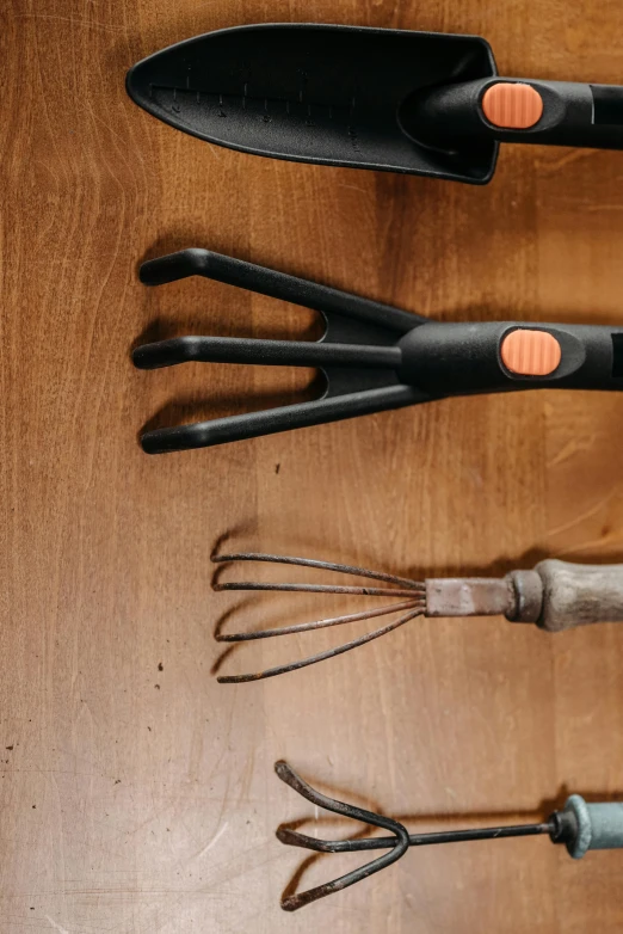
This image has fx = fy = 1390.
> How wide must the gripper open to fit around the orange grip insert at 530,352?
20 mm
> the fork tine at 276,287 how wide
11 mm
> Determine the length of the fork tine at 276,287.
Options: 58 mm | 27 mm | 128 mm
128 mm
> If I'm looking through this camera, how far away is the fork tine at 276,287?
Options: 627 mm | 1161 mm
627 mm
